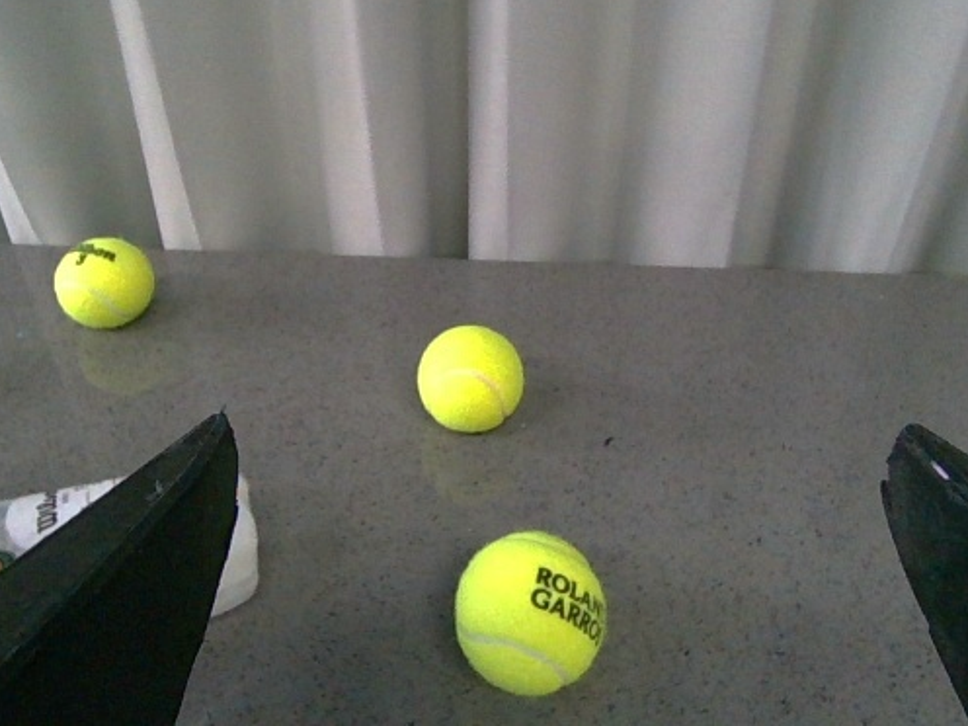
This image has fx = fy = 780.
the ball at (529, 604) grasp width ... 6.6 centimetres
